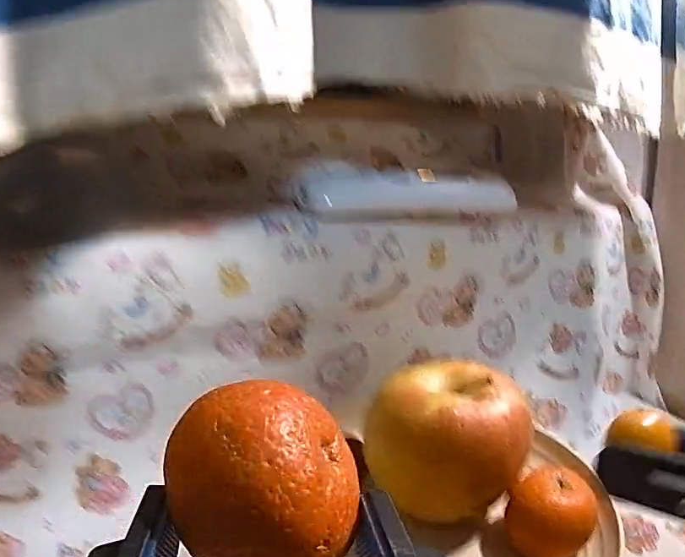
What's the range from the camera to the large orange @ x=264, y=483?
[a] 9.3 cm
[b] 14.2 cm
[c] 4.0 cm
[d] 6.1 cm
a
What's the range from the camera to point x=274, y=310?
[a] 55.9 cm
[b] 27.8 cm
b
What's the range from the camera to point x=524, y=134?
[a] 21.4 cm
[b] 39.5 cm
b
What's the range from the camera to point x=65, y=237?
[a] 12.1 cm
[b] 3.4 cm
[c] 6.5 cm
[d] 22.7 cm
d
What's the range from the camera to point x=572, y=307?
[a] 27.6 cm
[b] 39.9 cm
b
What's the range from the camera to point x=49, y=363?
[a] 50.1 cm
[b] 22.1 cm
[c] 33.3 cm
b
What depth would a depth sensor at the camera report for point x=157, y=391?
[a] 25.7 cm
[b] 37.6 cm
a
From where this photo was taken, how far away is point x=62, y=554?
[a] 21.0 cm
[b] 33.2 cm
a
